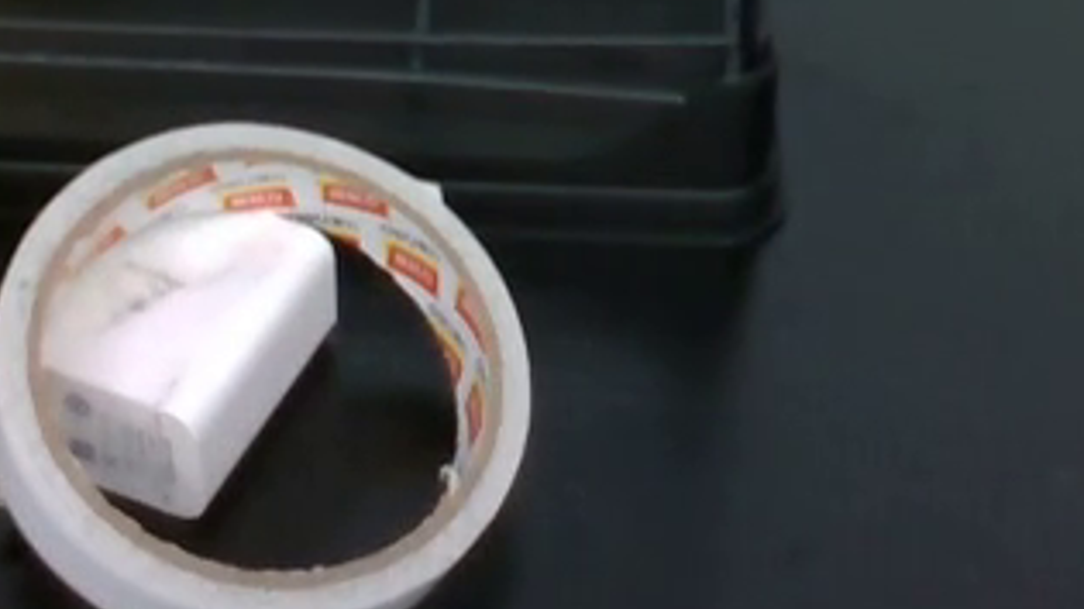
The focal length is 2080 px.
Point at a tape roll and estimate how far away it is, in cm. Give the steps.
Location: (190, 600)
Opposite edges: (7, 269), (493, 512)
Size in the image = √((493 - 7)² + (512 - 269)²) = 543 px
True size ≈ 9.5 cm
Depth = focal length · true size / size in the image = 2080 · 9.5 / 543 = 36.4 cm
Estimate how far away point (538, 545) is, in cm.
37.9
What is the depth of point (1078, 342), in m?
0.429
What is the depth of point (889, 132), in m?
0.472
